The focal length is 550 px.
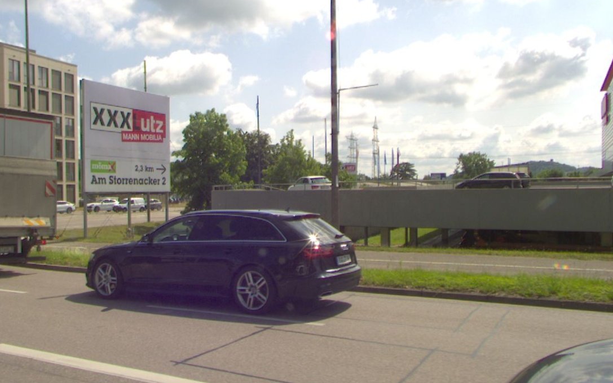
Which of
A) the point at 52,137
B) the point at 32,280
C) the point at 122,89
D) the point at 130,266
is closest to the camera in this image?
the point at 130,266

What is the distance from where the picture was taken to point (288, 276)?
24.5 ft

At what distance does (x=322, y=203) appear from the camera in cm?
2569

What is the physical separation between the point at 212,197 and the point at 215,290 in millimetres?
29412

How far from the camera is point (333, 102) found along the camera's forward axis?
15.7m

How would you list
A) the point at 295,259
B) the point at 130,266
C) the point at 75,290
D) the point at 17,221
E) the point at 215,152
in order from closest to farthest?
the point at 295,259
the point at 130,266
the point at 75,290
the point at 17,221
the point at 215,152

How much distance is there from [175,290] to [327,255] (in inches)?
97.4

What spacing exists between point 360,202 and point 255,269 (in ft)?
42.8

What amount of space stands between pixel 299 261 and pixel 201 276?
1555 mm

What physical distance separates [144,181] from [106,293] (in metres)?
15.2

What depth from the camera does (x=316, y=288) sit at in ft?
24.4

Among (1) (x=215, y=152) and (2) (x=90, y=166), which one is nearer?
(2) (x=90, y=166)

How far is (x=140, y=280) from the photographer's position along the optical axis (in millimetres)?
8621

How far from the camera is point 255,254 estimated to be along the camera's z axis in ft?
25.2

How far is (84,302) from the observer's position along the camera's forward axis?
8575 mm

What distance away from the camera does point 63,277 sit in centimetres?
1185

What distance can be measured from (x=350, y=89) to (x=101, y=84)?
36.7ft

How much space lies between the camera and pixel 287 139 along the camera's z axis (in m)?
50.8

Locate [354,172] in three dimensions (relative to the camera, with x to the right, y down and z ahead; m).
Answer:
(5.73, -2.21, 69.36)

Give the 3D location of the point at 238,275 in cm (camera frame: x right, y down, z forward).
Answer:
(-97, 115, 780)

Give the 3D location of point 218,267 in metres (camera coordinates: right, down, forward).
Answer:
(-1.28, 1.06, 7.94)

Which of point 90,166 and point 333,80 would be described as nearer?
point 333,80

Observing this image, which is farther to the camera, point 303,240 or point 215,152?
point 215,152
